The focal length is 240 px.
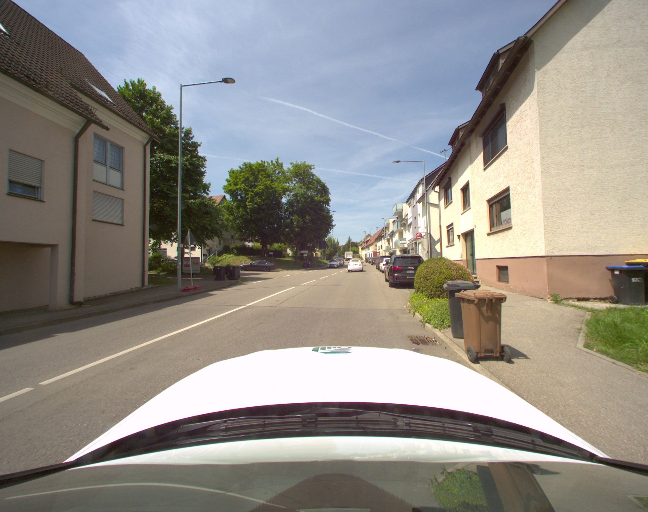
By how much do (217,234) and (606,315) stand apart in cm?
2085

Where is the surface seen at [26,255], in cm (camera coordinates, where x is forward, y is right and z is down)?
(884, -1101, 2)

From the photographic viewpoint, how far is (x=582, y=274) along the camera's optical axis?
20.9 ft

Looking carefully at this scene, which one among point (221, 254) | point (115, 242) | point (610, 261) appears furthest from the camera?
point (221, 254)

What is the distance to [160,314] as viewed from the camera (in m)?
6.96

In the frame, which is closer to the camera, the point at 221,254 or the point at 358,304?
the point at 358,304

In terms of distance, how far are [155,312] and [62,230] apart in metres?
5.00

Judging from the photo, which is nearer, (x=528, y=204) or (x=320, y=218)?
(x=528, y=204)

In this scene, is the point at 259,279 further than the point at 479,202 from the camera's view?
Yes

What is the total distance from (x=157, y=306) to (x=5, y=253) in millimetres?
5564

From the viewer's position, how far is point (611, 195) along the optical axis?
637 centimetres

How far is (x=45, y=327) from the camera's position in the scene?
5650mm

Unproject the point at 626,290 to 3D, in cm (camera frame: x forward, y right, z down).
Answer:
(574, 707, 84)

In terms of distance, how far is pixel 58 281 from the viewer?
32.0 feet

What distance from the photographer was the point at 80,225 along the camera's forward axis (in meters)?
9.03

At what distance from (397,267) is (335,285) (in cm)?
367

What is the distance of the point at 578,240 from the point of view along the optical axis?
6.43 m

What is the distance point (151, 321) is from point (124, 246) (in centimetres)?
899

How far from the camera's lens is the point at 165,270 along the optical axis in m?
22.4

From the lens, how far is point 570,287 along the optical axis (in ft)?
21.0

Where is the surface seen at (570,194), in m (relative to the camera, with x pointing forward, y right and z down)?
(6.50, 6.48, -1.60)

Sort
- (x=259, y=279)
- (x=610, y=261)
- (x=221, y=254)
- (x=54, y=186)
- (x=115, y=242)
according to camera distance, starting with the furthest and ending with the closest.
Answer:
1. (x=221, y=254)
2. (x=259, y=279)
3. (x=115, y=242)
4. (x=54, y=186)
5. (x=610, y=261)

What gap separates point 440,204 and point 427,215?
3747mm
